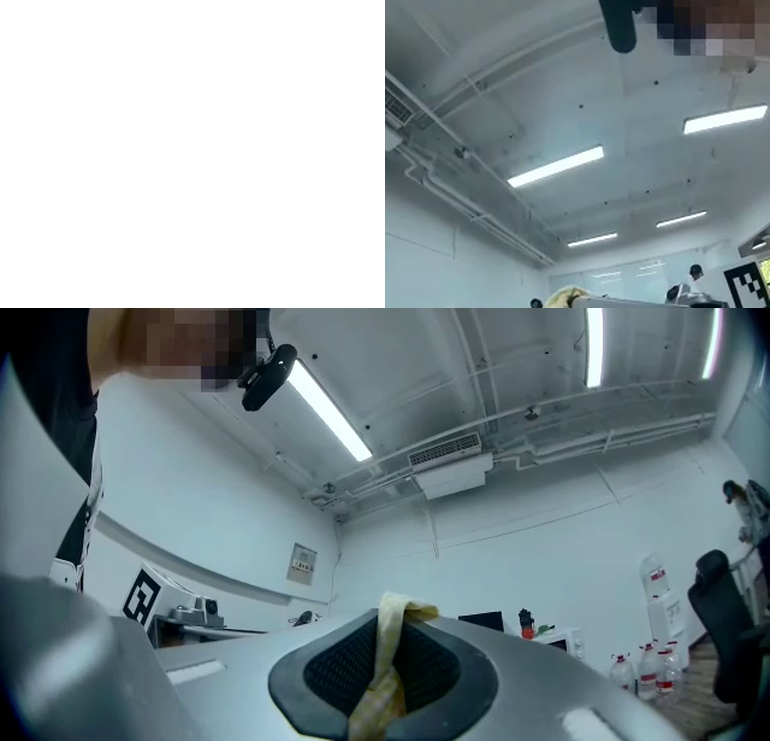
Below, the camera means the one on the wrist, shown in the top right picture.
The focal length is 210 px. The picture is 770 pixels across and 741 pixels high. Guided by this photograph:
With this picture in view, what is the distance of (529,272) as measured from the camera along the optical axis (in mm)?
4881

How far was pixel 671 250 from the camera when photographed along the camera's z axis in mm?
5091

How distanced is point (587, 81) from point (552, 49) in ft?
2.31

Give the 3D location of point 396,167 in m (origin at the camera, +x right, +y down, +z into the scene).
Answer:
(-2.305, 0.001, 2.163)

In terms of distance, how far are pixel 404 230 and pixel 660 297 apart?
5541 millimetres

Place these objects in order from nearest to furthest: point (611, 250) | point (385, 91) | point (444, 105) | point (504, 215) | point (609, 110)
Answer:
point (385, 91)
point (444, 105)
point (609, 110)
point (504, 215)
point (611, 250)

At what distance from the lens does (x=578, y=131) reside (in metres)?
3.42

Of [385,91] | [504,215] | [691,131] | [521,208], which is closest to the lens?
[385,91]

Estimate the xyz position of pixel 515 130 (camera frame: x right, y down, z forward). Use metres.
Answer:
(-0.866, -0.370, 3.073)

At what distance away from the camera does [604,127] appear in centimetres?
349.2

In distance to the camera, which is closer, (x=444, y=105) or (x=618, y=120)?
(x=444, y=105)

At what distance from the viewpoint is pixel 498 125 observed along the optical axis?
2.92 metres

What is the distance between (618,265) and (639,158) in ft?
9.29

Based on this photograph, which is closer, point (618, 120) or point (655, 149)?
point (618, 120)

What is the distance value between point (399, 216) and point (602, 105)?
307.2 centimetres

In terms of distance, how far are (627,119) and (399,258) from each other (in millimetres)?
3679

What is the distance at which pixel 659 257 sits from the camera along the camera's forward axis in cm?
502.7

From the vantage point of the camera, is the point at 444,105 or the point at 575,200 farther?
the point at 575,200

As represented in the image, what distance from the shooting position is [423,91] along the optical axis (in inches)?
80.02

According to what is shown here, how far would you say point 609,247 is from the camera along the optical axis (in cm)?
543.3

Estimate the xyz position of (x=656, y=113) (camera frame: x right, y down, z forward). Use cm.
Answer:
(119.9, -64.4, 348.5)

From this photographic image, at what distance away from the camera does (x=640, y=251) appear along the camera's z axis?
205.06 inches

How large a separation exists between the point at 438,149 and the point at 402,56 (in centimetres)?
124.9
